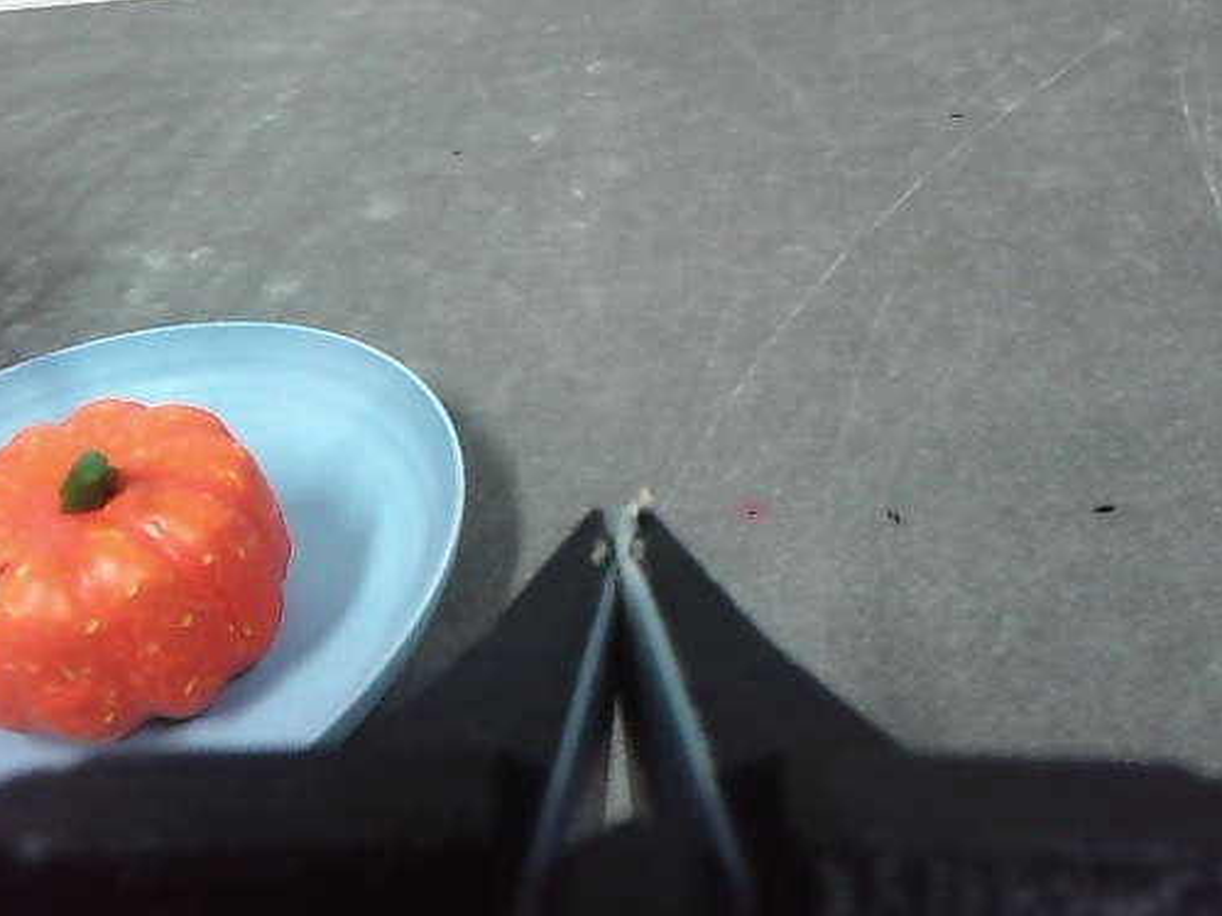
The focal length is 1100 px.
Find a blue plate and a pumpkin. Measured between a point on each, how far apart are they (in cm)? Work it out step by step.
Blue plate: at (351, 439), depth ~ 33.4 cm
Pumpkin: at (96, 571), depth ~ 23.2 cm
Offset across the image ~ 3.3 cm
Depth offset = 33.4 - 23.2 = 10.2 cm
Distance = sqrt(offset across the image**2 + depth offset**2) = sqrt(3.3**2 + 10.2**2) = 10.7 cm
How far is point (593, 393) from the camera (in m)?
0.352
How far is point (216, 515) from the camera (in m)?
0.246
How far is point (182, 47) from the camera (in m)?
0.682
